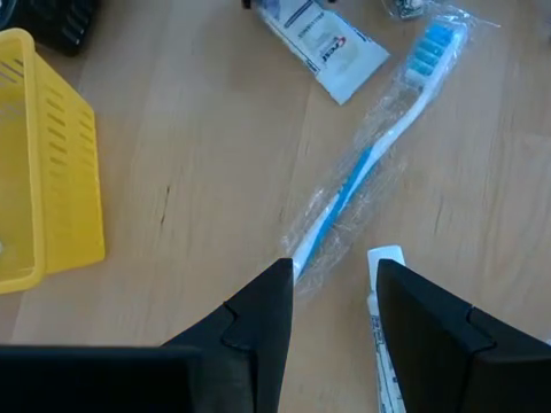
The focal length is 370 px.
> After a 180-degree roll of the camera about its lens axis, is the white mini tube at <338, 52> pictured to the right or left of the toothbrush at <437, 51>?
Right.
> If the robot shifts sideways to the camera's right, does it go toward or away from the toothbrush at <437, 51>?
Toward.
